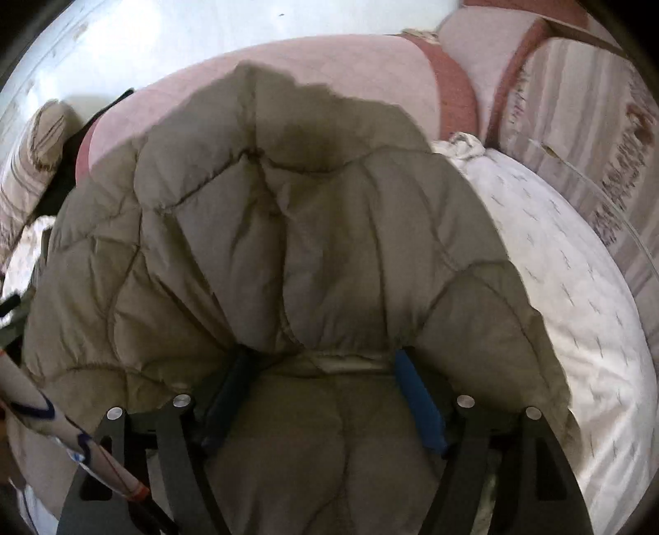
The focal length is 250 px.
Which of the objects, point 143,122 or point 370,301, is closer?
point 370,301

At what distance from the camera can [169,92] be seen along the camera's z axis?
0.849 ft

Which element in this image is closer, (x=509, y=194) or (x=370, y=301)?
(x=370, y=301)

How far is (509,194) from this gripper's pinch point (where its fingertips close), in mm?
320

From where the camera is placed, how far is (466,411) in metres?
0.07

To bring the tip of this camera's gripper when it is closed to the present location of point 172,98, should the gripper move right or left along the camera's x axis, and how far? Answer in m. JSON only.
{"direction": "left", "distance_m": 0.242}

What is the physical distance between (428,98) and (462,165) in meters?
0.13

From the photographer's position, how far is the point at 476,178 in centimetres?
28.0

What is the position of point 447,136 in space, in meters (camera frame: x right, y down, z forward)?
(0.203, -0.248, 0.337)

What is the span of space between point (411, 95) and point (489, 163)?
0.536ft

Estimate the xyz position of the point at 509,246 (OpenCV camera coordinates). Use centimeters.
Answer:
(18.8, -3.9, 20.8)

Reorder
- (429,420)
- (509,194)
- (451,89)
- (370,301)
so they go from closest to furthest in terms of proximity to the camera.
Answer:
1. (429,420)
2. (370,301)
3. (509,194)
4. (451,89)

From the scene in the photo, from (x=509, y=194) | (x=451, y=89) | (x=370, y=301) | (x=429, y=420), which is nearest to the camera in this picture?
(x=429, y=420)

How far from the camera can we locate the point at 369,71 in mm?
279

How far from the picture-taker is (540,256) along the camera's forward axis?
0.652 feet

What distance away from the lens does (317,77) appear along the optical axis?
0.28 m

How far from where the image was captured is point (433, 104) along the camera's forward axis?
1.001ft

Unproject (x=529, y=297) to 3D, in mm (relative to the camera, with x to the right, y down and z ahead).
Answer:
(183, 12, 173)

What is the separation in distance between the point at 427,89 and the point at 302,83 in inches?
7.83

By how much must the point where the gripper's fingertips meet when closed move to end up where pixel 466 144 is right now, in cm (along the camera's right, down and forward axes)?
(22.4, -26.1, 18.8)

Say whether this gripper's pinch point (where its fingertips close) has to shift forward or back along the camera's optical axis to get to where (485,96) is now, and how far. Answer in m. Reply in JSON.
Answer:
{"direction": "forward", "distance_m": 0.170}

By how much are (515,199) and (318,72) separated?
330 millimetres

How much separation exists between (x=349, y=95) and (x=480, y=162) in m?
0.22

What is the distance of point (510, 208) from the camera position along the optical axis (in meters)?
0.24

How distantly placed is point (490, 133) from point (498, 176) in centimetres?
15.4

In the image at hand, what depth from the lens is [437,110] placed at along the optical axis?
312 millimetres
